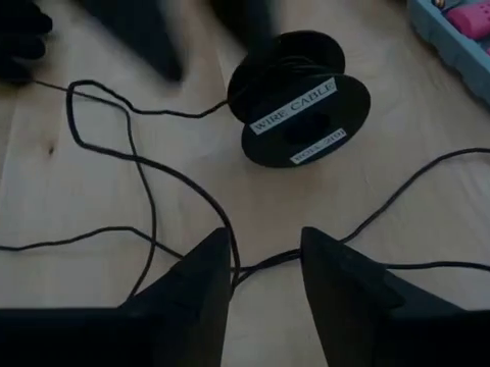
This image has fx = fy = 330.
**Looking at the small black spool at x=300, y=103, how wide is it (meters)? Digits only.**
0.051

